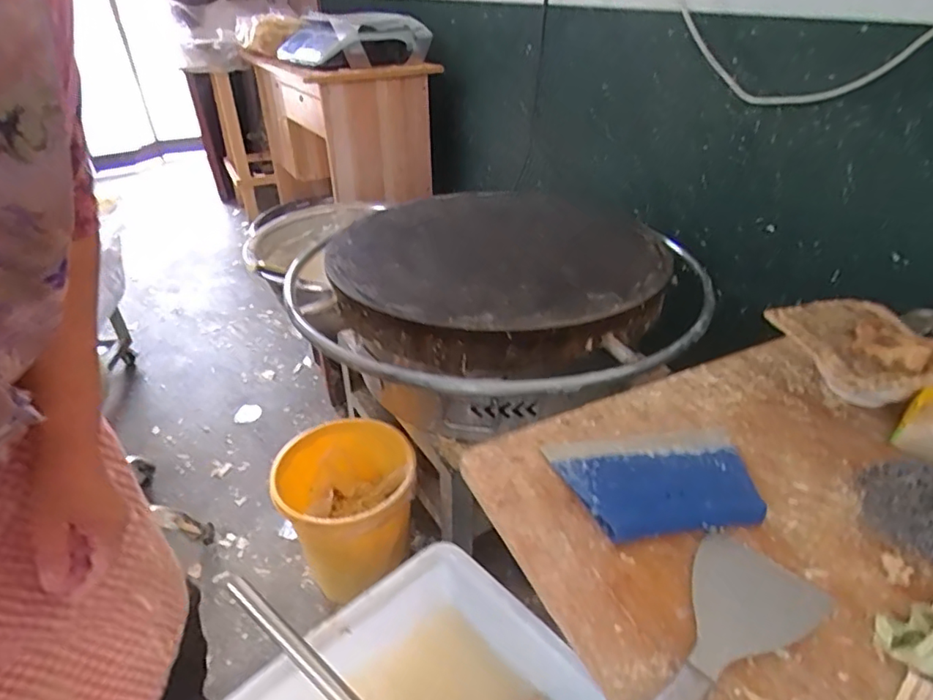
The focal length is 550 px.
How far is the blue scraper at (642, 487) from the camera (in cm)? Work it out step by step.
Opposite edges: (543, 449), (766, 513)
Actual span ≈ 21.7 cm
Apparent span = √((766 − 543)² + (513 − 449)²) = 232 px
Depth = focal length × actual span ÷ apparent span = 550 × 21.7 ÷ 232 = 51.4 cm
